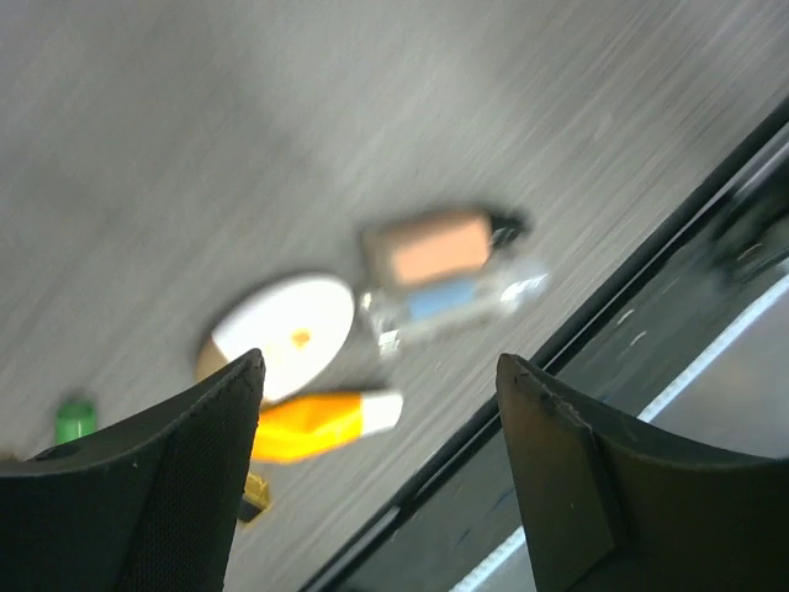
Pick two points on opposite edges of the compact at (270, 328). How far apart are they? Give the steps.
Real size ≈ 6.3 cm
Edges: (243, 301), (317, 375)
Apparent size = sqrt((317 - 243)^2 + (375 - 301)^2) = 105 px
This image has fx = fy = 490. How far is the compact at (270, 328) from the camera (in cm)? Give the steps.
Distance from the camera = focal length * real size / apparent size = 490 * 6.3 / 105 = 29.4 cm
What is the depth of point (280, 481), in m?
0.342
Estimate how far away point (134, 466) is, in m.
0.071
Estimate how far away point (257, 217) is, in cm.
27.0
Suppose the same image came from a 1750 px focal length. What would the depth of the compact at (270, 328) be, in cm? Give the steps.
Distance from the camera = focal length * real size / apparent size = 1750 * 6.3 / 105 = 105.0 cm
